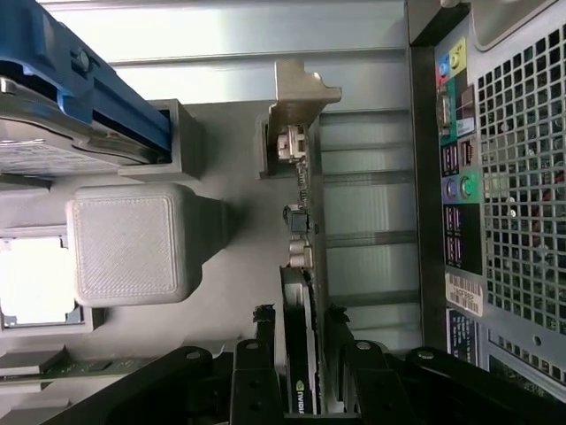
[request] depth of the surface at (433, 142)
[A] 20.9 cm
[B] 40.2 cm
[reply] A
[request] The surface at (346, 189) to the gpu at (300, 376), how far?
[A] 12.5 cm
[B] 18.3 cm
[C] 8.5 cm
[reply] A
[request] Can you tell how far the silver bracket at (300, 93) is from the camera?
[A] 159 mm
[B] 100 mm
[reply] B
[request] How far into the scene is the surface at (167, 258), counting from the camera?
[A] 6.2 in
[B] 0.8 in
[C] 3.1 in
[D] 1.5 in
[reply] C
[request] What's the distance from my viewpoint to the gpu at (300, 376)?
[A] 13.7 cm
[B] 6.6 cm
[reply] A
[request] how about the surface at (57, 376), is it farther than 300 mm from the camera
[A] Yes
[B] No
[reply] B
